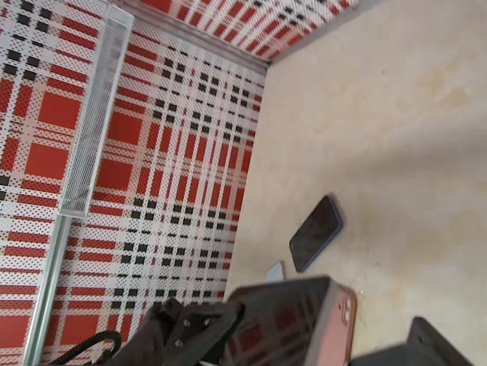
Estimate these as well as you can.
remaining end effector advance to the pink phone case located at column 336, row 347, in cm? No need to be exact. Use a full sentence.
Looking down the gripper's axis, the fingertips are behind the pink phone case located at column 336, row 347 by 23 centimetres.
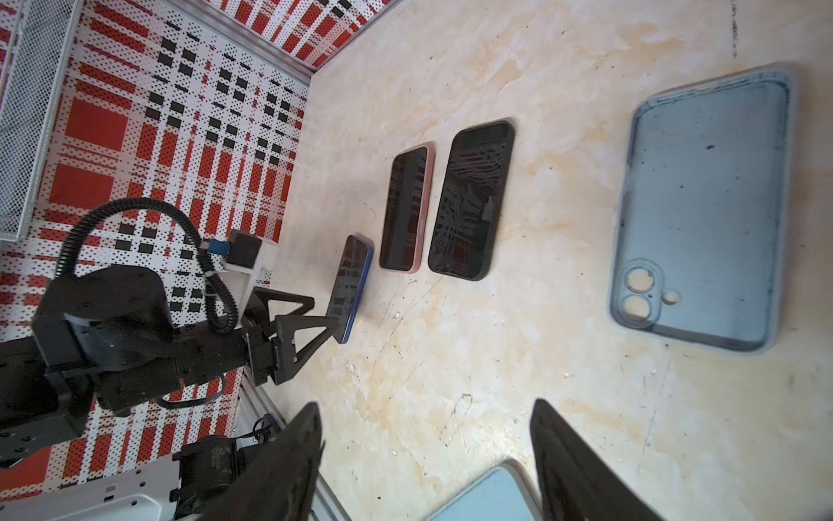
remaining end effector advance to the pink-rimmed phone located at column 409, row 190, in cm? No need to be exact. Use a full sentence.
Looking down the gripper's axis, the fingertips are behind the pink-rimmed phone located at column 409, row 190 by 30 centimetres.
